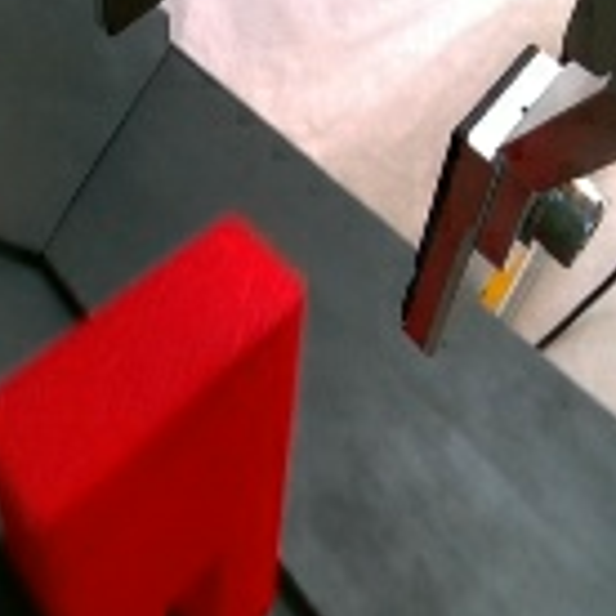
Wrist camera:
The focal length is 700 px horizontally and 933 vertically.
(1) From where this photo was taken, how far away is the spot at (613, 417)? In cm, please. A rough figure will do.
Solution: 43
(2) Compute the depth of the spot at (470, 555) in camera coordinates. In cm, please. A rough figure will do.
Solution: 36
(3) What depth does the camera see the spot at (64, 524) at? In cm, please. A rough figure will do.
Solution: 11
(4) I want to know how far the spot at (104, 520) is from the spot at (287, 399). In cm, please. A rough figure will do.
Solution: 5
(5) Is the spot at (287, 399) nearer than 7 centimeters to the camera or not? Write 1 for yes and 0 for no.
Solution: 0
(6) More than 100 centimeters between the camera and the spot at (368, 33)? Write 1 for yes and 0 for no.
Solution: 0
